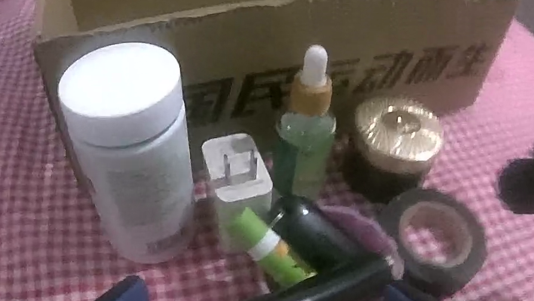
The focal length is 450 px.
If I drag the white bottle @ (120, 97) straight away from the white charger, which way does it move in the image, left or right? left
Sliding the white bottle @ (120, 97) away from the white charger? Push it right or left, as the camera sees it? left
